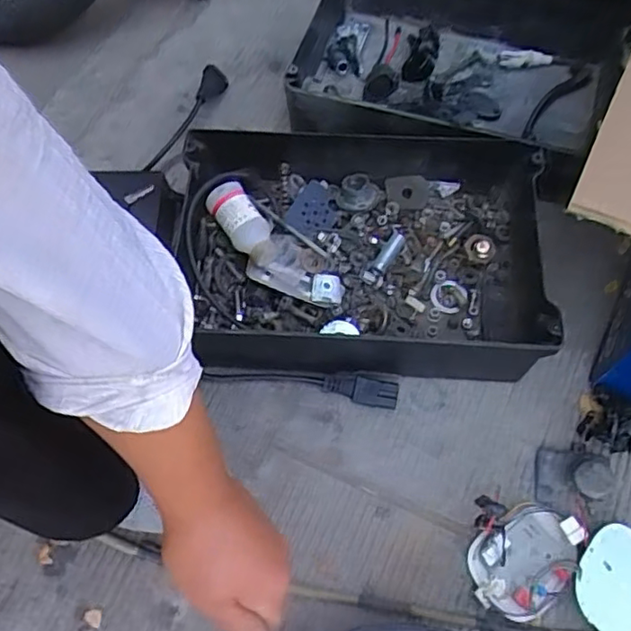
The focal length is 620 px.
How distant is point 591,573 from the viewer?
469 mm

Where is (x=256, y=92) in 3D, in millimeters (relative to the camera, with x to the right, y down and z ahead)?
(-71, -271, 755)

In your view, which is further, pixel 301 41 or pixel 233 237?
pixel 301 41

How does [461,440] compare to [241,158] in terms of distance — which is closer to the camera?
[461,440]

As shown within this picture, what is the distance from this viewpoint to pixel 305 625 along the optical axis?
1.593 feet

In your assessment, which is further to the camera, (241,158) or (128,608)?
(241,158)

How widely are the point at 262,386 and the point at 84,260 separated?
32.7 cm

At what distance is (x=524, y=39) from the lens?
29.90 inches

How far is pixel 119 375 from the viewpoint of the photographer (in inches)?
11.93

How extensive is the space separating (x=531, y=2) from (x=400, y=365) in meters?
0.48

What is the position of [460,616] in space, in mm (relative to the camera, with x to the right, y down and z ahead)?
(112, 232, 480)

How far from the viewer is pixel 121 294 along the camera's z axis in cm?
28.1

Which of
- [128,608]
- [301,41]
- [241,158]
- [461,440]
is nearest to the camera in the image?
[128,608]

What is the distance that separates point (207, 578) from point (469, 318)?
340 mm

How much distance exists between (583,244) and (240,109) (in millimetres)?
421

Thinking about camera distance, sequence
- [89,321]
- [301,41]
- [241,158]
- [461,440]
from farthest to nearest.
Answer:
[301,41] → [241,158] → [461,440] → [89,321]

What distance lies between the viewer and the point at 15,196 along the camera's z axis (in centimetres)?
23.0

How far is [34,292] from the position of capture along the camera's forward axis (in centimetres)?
23.2

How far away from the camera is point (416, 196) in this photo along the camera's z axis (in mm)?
641

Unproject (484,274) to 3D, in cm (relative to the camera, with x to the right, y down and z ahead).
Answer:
(16.5, -4.0, 60.6)

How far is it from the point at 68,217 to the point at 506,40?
27.13 inches

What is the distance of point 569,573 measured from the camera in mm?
481

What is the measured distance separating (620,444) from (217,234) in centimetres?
40.0
